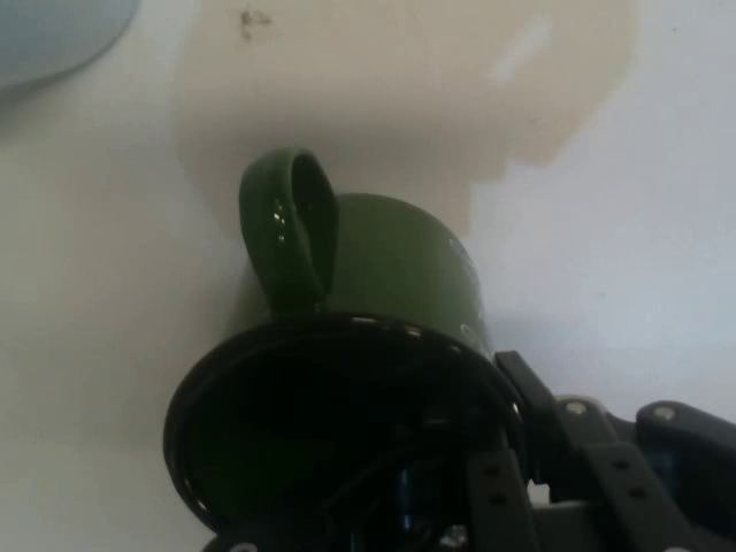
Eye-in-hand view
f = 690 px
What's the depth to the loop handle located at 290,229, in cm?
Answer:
13.9 centimetres
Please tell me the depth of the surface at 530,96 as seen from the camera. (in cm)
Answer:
22.0 centimetres
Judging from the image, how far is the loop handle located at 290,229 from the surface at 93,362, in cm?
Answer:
17.8 centimetres
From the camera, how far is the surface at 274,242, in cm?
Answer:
13.8 centimetres
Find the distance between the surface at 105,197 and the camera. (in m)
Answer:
0.251 metres
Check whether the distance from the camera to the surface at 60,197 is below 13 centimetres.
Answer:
no
